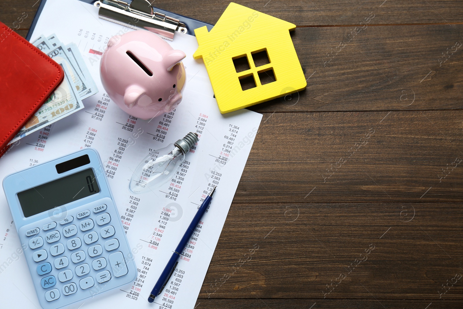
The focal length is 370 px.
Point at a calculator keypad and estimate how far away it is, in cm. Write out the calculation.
Position in the image: (76, 250)
Endpoints: (36, 274), (118, 230)
Apparent size = sqrt((118 - 36)**2 + (274 - 230)**2) = 93 px
True size ~ 9.6 cm
Distance = focal length * true size / apparent size = 370 * 9.6 / 93 = 38.2 cm
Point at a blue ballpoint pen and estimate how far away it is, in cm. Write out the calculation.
Position in the image: (179, 250)
Endpoints: (150, 301), (215, 186)
Apparent size = sqrt((215 - 150)**2 + (301 - 186)**2) = 132 px
True size ~ 13.9 cm
Distance = focal length * true size / apparent size = 370 * 13.9 / 132 = 39.0 cm
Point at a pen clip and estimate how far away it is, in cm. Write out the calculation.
Position in the image: (167, 279)
Endpoints: (158, 295), (178, 261)
Apparent size = sqrt((178 - 158)**2 + (295 - 261)**2) = 39 px
True size ~ 4.2 cm
Distance = focal length * true size / apparent size = 370 * 4.2 / 39 = 39.8 cm
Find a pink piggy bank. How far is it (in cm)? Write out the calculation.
Position in the image: (143, 73)
Endpoints: (111, 37), (172, 108)
Apparent size = sqrt((172 - 111)**2 + (108 - 37)**2) = 94 px
True size ~ 8.6 cm
Distance = focal length * true size / apparent size = 370 * 8.6 / 94 = 33.9 cm
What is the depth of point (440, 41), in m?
0.431
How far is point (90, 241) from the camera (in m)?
0.388
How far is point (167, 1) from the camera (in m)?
0.427
